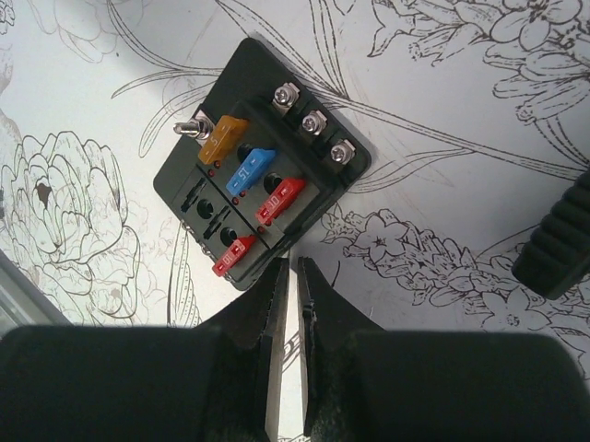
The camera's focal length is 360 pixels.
[INFO] the surface at x=141, y=323 distance to camera: 21 centimeters
[INFO] viewer distance to the surface at x=319, y=249: 15 centimeters
[INFO] depth reading for the surface at x=431, y=373: 3 centimeters
[INFO] depth to the surface at x=18, y=354: 3 centimeters
[INFO] the surface at x=478, y=88 z-depth: 11 centimeters
